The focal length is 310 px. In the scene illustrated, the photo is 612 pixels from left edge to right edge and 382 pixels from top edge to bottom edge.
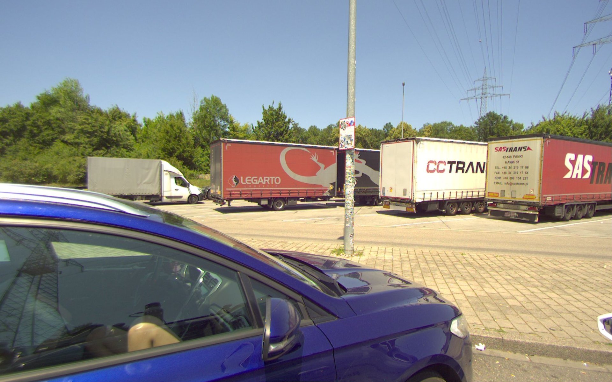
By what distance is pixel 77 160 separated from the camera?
2892cm

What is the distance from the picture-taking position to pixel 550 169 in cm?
1423

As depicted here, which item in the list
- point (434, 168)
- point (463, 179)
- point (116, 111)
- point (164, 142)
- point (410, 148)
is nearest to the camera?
point (410, 148)

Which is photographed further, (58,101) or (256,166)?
(58,101)

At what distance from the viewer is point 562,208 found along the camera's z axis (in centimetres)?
1605

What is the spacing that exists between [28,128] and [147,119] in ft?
43.0

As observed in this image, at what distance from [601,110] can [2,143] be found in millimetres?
69493

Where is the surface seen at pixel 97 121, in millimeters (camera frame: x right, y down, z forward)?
(-24301, -8002, 36227)

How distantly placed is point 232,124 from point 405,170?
30711mm

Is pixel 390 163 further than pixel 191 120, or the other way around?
pixel 191 120

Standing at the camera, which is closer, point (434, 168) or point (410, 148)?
point (410, 148)

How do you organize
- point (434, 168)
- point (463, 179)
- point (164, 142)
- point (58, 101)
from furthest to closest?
point (58, 101) > point (164, 142) > point (463, 179) > point (434, 168)

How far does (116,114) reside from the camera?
44.2 m

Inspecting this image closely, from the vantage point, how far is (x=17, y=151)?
36.2m

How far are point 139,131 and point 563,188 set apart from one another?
4621 centimetres

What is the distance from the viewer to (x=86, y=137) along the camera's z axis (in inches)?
1392

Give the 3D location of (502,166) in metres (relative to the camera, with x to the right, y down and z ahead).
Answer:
(9.62, -1.28, 15.57)

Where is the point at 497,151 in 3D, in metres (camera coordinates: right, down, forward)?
(9.50, -2.02, 15.79)

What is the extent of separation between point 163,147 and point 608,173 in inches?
1640

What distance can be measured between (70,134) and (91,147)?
8.08 ft

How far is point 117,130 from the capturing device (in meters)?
37.2

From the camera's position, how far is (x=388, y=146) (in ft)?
56.5

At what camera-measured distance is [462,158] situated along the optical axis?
17768 millimetres
